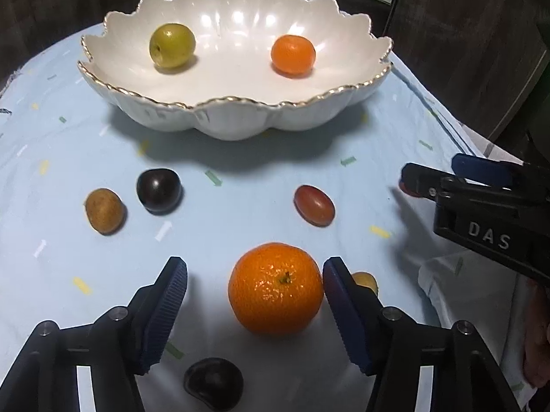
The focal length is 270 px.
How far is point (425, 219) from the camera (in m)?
0.17
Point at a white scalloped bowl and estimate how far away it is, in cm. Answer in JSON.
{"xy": [231, 114], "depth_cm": 13.2}
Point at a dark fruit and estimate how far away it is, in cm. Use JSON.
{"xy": [213, 383], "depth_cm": 9.5}
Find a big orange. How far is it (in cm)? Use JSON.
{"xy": [276, 287], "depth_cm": 10.7}
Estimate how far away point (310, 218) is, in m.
0.16
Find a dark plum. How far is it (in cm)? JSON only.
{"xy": [159, 190], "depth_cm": 15.2}
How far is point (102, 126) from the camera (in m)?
0.21
